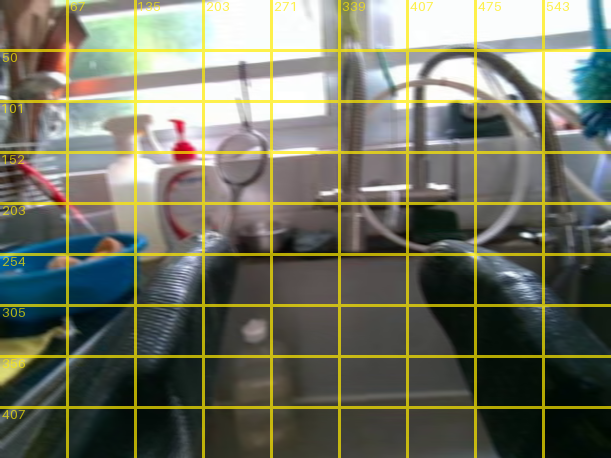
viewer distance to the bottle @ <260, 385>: 475 mm
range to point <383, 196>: 487 mm
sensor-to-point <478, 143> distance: 524 mm
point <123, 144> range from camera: 522 mm
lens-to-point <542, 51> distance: 511 mm
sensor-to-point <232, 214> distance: 522 mm
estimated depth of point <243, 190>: 542 mm
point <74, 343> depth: 313 mm
